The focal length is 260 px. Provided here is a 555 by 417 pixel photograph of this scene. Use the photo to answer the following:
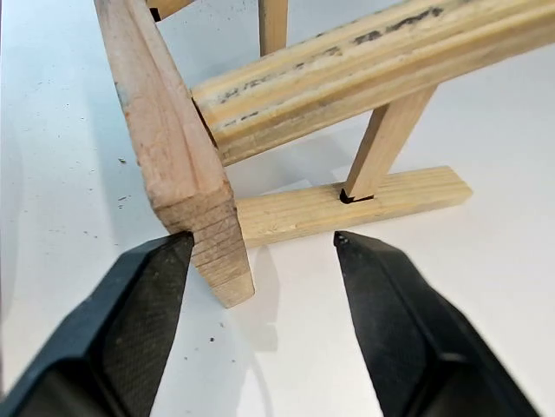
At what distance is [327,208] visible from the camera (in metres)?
0.21

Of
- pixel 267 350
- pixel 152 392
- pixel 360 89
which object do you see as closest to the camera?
pixel 152 392

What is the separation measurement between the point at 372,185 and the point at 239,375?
15.7cm

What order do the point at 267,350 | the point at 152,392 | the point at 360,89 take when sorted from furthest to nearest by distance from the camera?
the point at 267,350 → the point at 360,89 → the point at 152,392

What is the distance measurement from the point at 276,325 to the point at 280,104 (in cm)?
13.5

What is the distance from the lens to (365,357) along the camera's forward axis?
0.08 metres

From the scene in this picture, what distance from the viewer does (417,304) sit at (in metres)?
0.06

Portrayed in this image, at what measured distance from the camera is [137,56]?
0.360ft

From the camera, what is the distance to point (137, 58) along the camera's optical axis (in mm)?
109

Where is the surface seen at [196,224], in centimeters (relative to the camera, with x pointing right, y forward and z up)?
(-2.7, 9.4, 0.0)

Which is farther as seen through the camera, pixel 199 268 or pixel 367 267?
pixel 199 268

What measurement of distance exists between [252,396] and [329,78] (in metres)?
0.17

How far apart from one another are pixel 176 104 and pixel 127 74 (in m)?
0.03

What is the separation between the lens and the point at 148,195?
84 millimetres

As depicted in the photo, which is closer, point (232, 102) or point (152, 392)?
point (152, 392)

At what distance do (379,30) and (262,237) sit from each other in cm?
13.6

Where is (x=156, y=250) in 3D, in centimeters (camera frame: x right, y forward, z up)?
(-3.4, 7.6, -0.8)

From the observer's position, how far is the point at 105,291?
6.2 cm

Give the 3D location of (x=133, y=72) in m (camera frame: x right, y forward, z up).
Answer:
(-0.056, 0.105, 0.060)

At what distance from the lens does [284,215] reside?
0.660 ft

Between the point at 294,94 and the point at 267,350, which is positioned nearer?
the point at 294,94

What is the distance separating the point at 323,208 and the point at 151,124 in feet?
0.47

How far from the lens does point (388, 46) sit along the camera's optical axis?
0.309 ft
